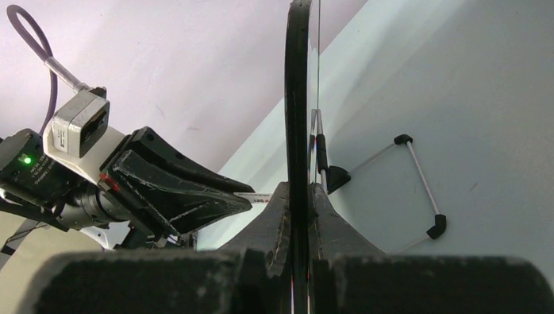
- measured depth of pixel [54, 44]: 81.3 cm
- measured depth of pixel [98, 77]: 85.7 cm
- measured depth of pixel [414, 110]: 43.8 cm
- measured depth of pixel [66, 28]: 80.3 cm
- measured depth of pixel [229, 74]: 90.7 cm
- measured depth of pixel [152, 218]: 34.3 cm
